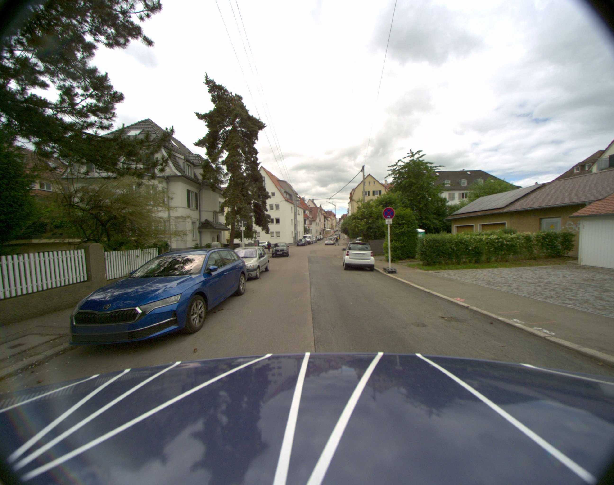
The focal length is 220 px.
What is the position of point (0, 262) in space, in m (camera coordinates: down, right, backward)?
(0.36, -6.36, -4.45)

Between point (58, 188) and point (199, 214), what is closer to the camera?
point (58, 188)

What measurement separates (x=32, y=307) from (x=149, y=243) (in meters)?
3.30

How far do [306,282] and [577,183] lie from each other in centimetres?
1812

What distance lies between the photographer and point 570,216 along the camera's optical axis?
10.4 metres

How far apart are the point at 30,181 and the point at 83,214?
274 centimetres

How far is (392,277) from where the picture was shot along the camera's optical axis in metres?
9.66

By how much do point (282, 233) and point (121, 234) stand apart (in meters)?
36.7

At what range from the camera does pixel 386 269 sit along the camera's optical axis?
35.2 feet

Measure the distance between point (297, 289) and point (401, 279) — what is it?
178 inches

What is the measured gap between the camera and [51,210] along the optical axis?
19.2 ft

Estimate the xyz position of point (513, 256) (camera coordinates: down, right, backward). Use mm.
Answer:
(637, 11035, -11591)

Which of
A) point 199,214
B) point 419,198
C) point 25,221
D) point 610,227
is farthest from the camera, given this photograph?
point 419,198

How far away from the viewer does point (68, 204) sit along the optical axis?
22.2 ft

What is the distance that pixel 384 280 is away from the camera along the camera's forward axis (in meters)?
9.05

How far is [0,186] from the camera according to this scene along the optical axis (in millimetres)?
3808

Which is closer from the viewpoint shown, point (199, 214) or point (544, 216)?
point (544, 216)

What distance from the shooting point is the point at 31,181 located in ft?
14.2

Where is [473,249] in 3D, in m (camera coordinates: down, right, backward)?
(0.26, 8.58, -11.19)

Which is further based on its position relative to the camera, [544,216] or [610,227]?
[544,216]

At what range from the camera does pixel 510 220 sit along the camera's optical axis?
15.5 metres

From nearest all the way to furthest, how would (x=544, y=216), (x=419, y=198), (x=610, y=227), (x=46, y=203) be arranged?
(x=46, y=203) → (x=610, y=227) → (x=544, y=216) → (x=419, y=198)

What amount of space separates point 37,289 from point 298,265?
1155cm
